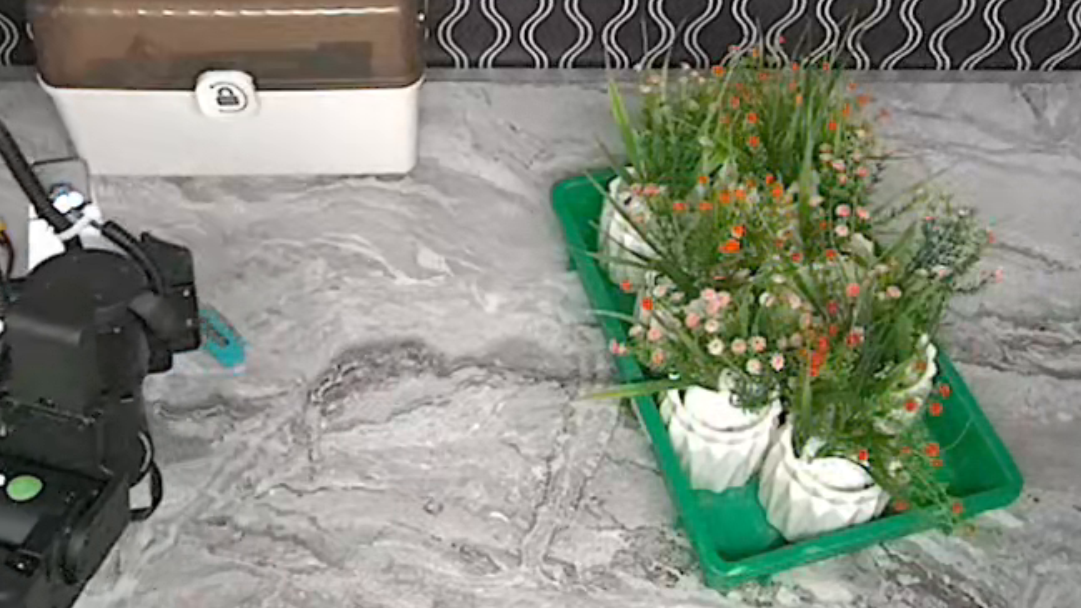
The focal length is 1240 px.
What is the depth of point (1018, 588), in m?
0.91
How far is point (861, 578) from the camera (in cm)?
91.2
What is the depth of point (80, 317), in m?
0.59
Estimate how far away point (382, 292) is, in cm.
107.1
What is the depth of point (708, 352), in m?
0.85
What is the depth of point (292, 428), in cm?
98.7
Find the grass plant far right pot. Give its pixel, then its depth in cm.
(851, 435), 88.2 cm
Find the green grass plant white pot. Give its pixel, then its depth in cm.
(675, 145), 100.5 cm
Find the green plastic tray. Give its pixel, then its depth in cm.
(966, 450), 90.4 cm
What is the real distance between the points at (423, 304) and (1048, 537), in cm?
51.5
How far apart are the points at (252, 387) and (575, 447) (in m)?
0.26
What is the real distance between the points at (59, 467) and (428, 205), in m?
0.56
